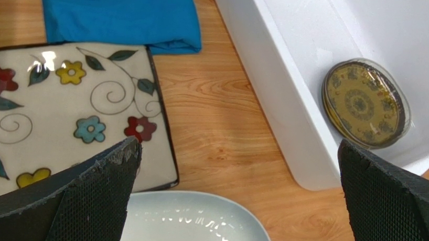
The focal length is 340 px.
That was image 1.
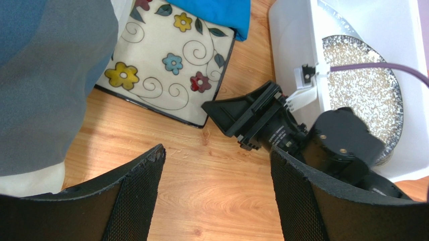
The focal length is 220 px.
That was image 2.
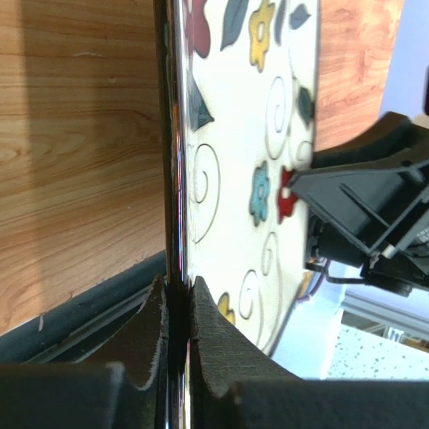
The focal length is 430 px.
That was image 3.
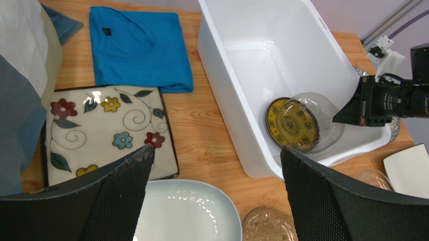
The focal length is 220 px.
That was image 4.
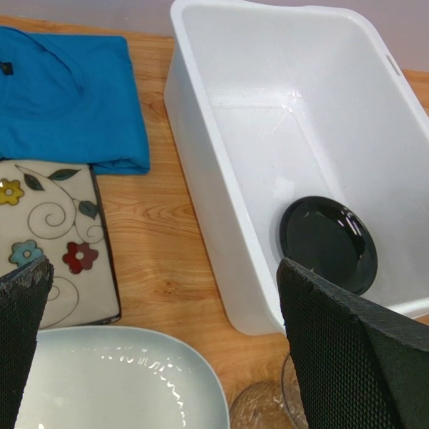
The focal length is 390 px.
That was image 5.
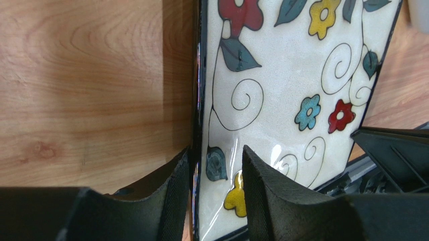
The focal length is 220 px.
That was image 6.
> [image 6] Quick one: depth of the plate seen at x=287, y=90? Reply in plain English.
Depth: 16.9 centimetres.
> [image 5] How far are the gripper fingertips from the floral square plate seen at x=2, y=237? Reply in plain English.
Approximately 33.9 centimetres.
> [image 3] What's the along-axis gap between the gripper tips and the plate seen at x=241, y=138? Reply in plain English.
8.8 centimetres ahead.
